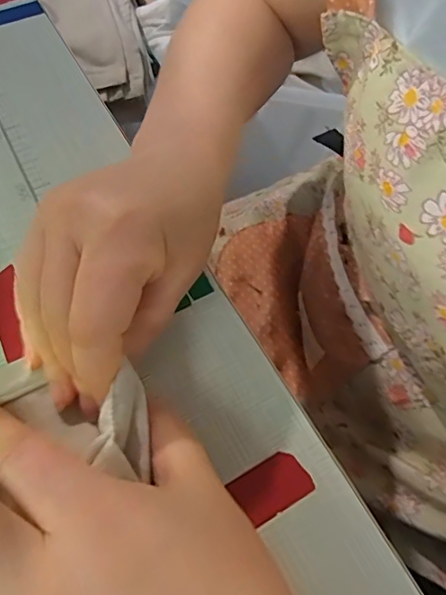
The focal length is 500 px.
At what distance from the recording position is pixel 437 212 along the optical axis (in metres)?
0.24

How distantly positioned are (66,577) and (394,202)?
0.21 meters

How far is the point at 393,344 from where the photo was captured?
0.36m

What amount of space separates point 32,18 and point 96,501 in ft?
1.06

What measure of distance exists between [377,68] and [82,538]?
234 mm

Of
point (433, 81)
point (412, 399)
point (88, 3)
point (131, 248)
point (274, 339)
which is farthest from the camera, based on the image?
point (88, 3)

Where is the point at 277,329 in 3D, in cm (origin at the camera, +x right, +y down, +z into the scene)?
(4.1, 2.1, 44.0)

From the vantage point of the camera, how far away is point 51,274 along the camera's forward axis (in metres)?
0.19

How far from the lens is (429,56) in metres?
0.22

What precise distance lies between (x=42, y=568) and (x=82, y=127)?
0.23 metres

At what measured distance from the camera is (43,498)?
0.17m

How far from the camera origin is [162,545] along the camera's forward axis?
0.553 feet

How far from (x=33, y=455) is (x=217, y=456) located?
0.08m

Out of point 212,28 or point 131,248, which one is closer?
point 131,248

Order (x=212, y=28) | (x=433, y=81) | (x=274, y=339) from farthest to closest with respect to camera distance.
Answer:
(x=274, y=339), (x=212, y=28), (x=433, y=81)

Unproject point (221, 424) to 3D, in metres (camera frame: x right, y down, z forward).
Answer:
(-0.003, 0.053, 0.241)

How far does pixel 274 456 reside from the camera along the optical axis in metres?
0.24

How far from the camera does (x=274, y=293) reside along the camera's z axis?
44.2cm

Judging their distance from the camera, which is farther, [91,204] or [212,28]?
[212,28]

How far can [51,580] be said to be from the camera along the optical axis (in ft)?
0.52

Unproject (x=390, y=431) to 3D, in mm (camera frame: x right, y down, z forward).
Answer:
(100, 78, 369)

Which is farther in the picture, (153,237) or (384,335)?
(384,335)

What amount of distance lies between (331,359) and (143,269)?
241mm
